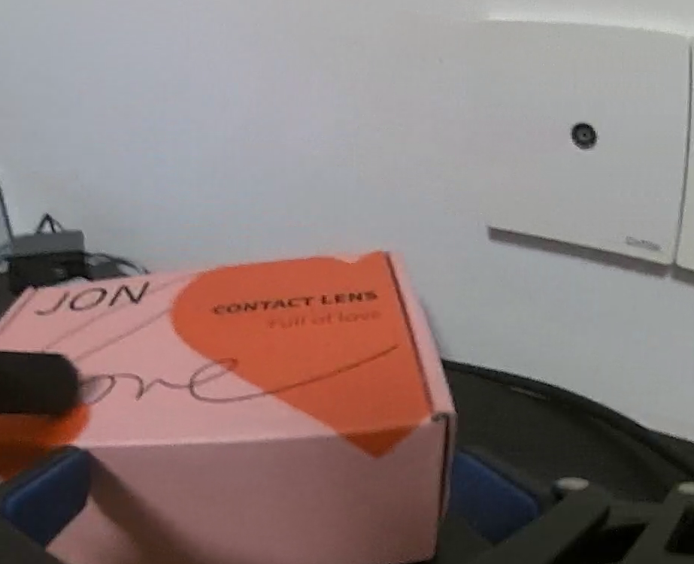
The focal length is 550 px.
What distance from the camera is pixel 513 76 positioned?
223 mm

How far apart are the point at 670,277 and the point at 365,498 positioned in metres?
0.167

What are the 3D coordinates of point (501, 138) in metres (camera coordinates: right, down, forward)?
(0.070, -0.064, 0.238)

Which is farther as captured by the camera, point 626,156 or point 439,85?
point 439,85

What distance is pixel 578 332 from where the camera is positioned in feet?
0.819

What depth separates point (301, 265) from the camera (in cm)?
22.0

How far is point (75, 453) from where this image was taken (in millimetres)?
116

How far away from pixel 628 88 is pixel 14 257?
1.309 feet

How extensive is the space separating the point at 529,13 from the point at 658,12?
5.7 centimetres

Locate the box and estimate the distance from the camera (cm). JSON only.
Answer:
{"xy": [225, 407], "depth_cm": 14.5}

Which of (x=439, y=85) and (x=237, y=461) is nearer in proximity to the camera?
(x=237, y=461)

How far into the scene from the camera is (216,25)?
305mm

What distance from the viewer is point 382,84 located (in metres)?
0.264

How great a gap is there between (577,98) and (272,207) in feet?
0.630

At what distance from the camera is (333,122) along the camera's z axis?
0.945 feet

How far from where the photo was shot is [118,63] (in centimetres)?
36.7

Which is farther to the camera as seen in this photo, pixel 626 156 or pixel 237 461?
pixel 626 156

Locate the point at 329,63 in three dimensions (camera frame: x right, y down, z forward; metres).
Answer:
(-0.006, -0.114, 0.276)
